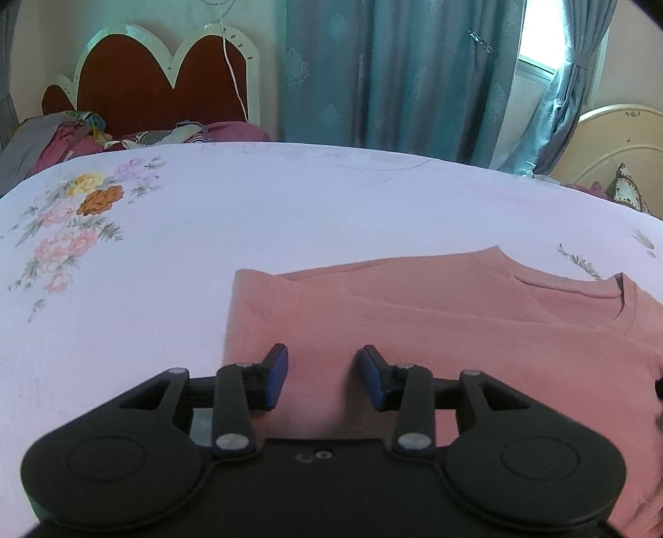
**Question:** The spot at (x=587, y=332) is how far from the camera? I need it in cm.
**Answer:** roughly 16.5 cm

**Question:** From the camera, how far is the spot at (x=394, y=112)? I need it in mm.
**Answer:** roughly 1011 mm

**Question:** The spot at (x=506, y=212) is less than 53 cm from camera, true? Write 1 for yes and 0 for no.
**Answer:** 1

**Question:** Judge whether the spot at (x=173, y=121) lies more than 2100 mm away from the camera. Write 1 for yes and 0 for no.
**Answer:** 0

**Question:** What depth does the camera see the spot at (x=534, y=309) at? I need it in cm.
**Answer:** roughly 18.7 cm

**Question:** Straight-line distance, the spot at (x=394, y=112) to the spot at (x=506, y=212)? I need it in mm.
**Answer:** roughly 914 mm

